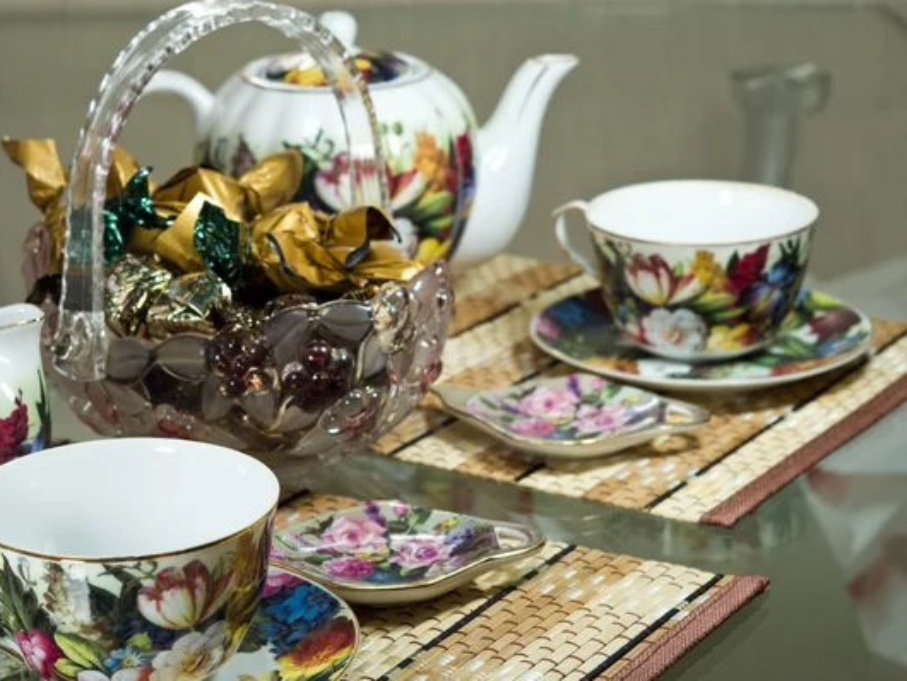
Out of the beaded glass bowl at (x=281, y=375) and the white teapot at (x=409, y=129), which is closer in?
The beaded glass bowl
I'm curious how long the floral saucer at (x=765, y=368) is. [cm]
About 16.2 cm
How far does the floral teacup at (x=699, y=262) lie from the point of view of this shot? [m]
About 1.142 m
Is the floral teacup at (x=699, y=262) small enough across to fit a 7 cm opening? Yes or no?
No
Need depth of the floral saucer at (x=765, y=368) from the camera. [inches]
About 45.4 in
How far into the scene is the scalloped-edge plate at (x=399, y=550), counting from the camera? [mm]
About 967 mm
